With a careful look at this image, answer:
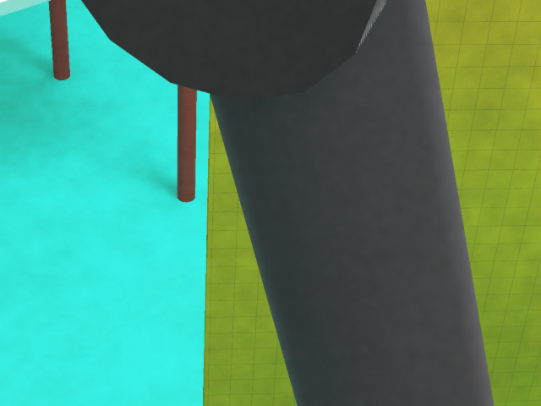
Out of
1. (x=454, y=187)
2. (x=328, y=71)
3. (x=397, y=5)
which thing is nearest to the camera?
(x=328, y=71)

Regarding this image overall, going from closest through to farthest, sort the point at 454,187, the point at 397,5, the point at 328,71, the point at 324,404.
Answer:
the point at 328,71 → the point at 397,5 → the point at 454,187 → the point at 324,404

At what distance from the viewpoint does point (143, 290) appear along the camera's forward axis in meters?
1.928

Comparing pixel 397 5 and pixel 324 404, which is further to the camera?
pixel 324 404

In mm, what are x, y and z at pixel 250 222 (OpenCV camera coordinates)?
(-7, 7, 494)

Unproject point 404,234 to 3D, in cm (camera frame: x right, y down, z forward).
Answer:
(4.6, 1.1, 47.1)

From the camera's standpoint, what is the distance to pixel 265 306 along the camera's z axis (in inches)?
47.06

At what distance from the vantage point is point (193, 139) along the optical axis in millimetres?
2006

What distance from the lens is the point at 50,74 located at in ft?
7.594

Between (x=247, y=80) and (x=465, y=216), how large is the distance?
750 millimetres

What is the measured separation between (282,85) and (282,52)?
0.038ft

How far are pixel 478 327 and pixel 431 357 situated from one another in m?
0.033

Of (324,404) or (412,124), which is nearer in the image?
(412,124)

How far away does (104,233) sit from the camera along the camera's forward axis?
6.614ft

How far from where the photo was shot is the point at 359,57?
1.412 ft

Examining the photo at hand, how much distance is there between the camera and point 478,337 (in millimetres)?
528

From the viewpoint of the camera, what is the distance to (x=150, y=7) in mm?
413

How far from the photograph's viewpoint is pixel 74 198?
81.60 inches

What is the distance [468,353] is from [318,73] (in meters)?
0.161

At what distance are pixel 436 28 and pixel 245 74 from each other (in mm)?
624

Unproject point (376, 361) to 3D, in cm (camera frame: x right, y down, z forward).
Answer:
(3.9, 5.8, 49.8)

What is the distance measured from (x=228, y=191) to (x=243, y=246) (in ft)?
0.205

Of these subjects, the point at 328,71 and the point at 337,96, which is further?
the point at 337,96
